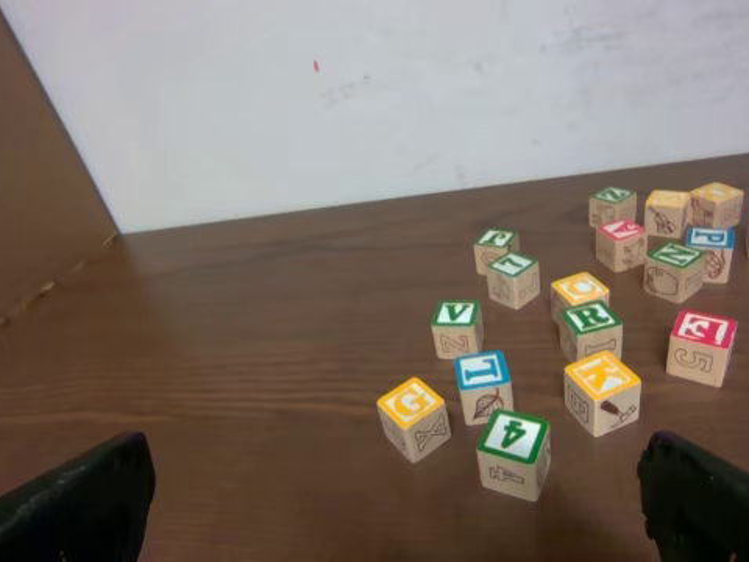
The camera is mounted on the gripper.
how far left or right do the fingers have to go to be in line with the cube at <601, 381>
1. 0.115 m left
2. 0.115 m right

2

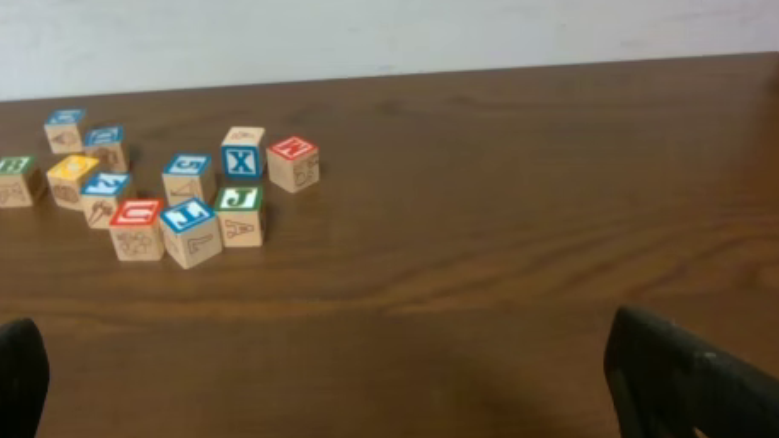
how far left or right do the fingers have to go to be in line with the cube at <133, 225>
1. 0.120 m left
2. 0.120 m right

1

